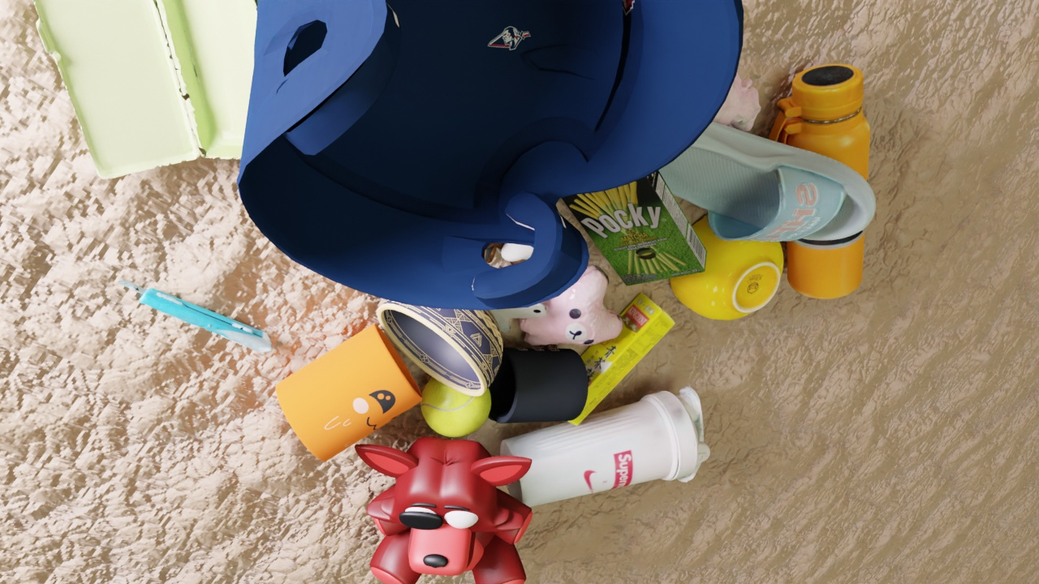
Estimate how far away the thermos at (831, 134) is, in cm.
73.8
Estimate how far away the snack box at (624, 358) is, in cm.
76.3
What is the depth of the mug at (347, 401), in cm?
64.7
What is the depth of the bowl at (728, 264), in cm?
75.5
